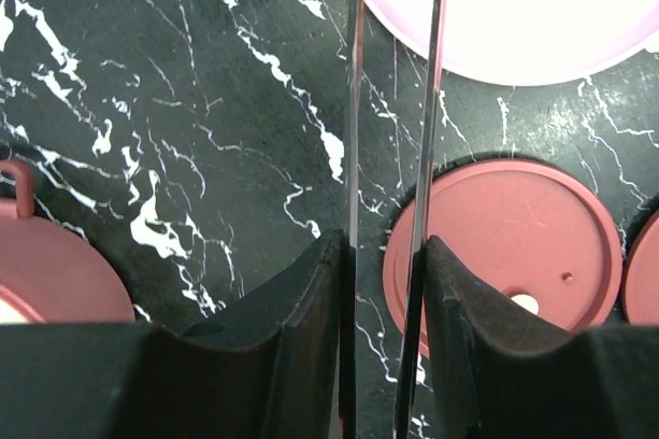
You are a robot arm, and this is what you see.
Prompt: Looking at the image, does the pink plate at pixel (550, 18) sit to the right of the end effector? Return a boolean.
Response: True

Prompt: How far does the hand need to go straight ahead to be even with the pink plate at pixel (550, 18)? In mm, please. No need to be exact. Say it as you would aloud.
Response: One hundred forty millimetres

